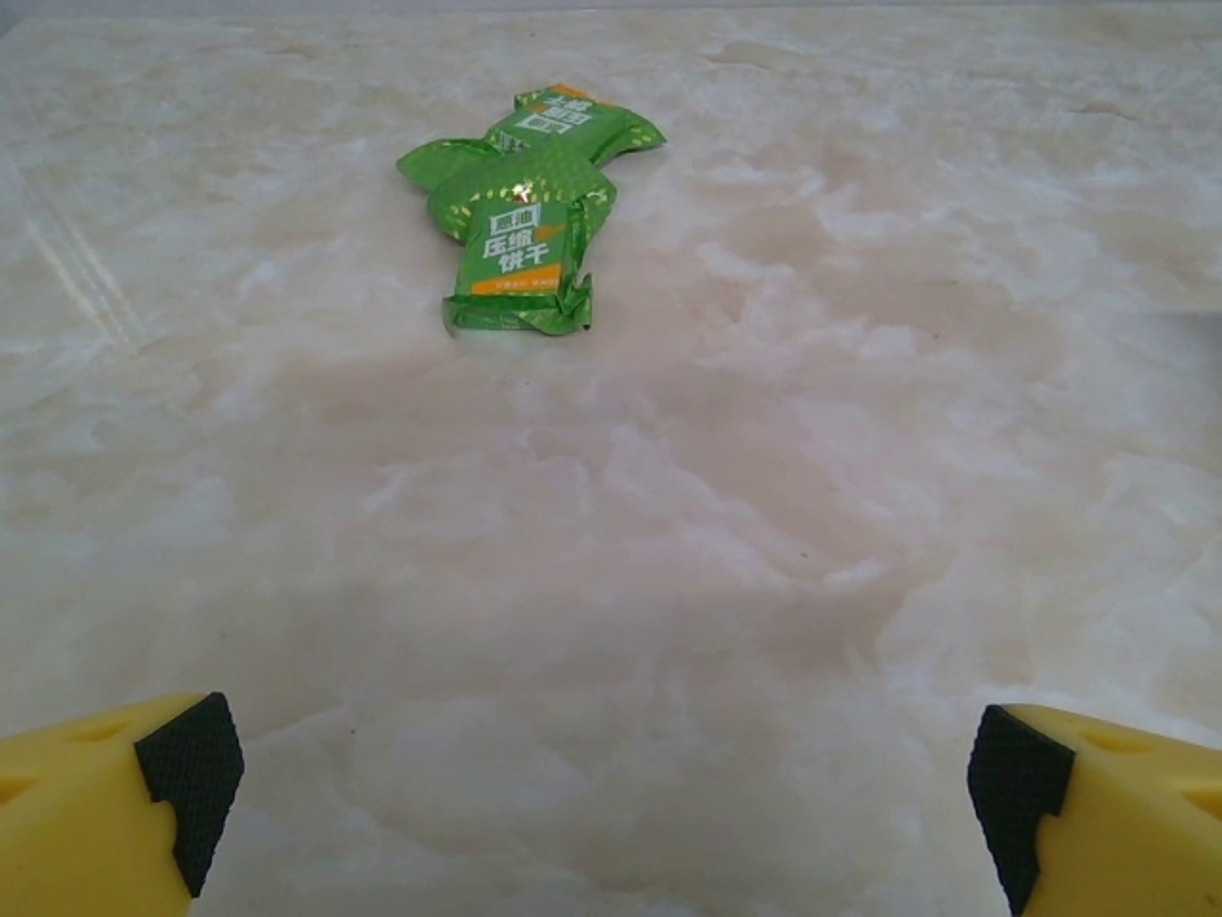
Operator: I'm about to grab the green packet at [524, 253]. How wide is it?
Robot: 36 millimetres.
Operator: Guess how far the green packet at [524, 253] is from the lens.
Robot: 226 millimetres.
